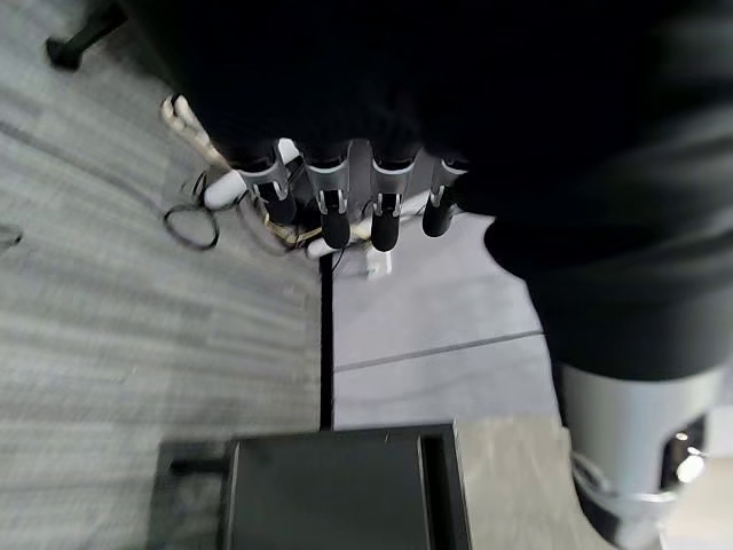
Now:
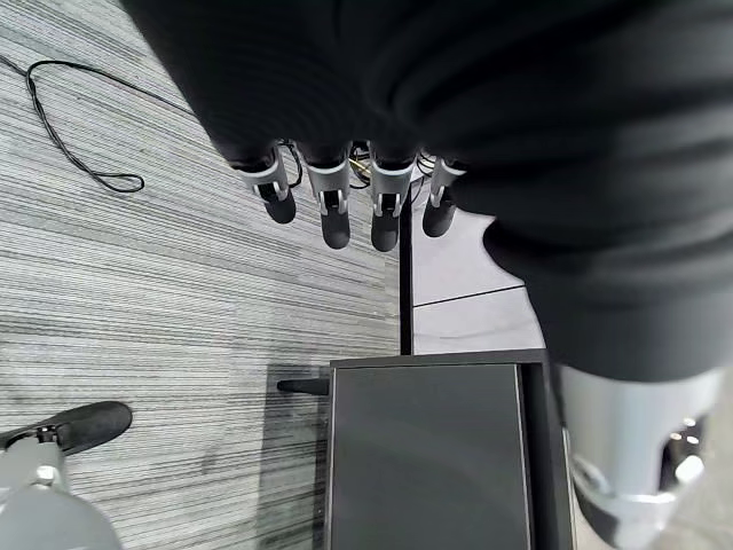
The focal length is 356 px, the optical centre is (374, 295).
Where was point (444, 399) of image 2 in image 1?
[349, 479]
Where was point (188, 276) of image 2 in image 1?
[66, 340]
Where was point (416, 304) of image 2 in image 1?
[337, 368]
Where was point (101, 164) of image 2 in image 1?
out of view
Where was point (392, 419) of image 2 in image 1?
[294, 506]
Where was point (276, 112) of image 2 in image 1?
on the gripper
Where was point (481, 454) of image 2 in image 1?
[385, 542]
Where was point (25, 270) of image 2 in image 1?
out of view
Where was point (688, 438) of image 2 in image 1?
on the gripper
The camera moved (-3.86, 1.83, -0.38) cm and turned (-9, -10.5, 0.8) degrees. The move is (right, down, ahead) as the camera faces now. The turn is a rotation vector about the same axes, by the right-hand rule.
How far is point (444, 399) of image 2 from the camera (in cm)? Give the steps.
In image 1: (349, 479)
Lens distortion: small
Corrected for the turn = (349, 479) rotated by (9, 10.5, -0.8) degrees = (416, 413)
Parallax in x = 416 - 444 = -28 px
Pixels from centre = 416 - 374 = 42 px
Depth = (focal length * move right - pixels from centre * move ahead) / parallax = (356 * (-3.86) - 42 * (-0.38)) / (-28) = (-1374.16 - (-15.96)) / (-28) = -1358.2 / (-28) = 48.5 cm
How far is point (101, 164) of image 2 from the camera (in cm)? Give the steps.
In image 1: out of view, so can't triangulate
Depth ~ 64.6 cm
